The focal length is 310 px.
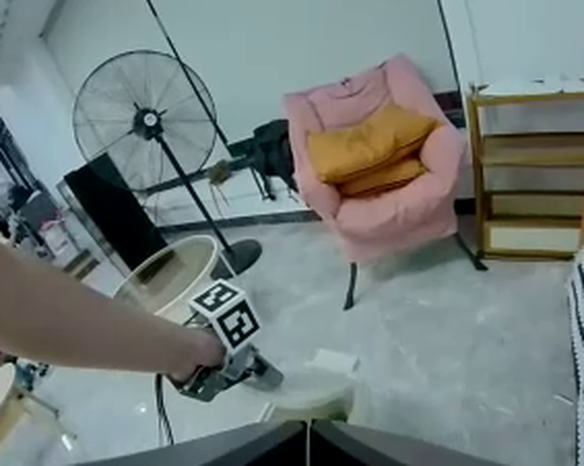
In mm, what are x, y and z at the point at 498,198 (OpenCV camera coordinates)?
(955, -180, 1288)

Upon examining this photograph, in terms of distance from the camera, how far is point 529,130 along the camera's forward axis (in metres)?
1.122

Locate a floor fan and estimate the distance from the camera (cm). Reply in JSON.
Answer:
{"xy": [137, 118], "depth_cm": 160.5}

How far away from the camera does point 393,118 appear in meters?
1.173

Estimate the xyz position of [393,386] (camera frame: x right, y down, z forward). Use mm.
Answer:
(338, 514, 934)

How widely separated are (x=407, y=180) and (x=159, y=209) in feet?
8.522

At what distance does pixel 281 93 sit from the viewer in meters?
1.889

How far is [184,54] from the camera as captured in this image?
205.1cm

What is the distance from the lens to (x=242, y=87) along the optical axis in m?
2.001

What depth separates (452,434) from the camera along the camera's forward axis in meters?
0.718

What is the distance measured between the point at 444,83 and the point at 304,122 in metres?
0.721

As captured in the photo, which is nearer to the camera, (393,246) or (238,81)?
(393,246)

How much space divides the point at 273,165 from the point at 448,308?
4.413 ft

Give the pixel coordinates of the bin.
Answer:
(308, 384)

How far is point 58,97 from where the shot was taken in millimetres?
2870

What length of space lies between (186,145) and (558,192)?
1963 mm

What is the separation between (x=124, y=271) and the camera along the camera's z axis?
2.477 meters

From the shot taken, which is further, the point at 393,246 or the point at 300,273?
the point at 300,273

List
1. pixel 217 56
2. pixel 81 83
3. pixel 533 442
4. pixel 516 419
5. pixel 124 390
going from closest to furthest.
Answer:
1. pixel 533 442
2. pixel 516 419
3. pixel 124 390
4. pixel 217 56
5. pixel 81 83
